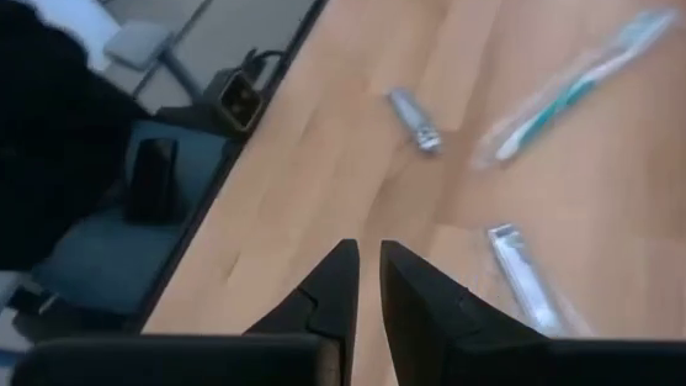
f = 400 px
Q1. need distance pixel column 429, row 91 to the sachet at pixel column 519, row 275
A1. approx. 173 mm

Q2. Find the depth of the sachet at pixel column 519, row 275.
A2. approx. 231 mm

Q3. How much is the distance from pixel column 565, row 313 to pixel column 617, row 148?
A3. approx. 115 mm

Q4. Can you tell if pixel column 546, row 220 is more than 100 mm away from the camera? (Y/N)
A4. Y

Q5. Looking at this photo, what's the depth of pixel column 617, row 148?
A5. approx. 257 mm

